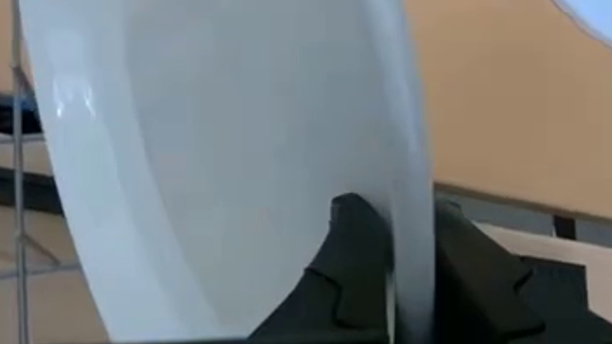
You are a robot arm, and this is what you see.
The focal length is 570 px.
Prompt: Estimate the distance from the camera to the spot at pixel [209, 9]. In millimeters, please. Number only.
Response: 151

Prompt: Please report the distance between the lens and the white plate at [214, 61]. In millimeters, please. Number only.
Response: 155

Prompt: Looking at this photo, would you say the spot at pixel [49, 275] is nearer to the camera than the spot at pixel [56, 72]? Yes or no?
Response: No.

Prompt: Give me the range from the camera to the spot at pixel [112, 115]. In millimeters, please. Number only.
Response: 200

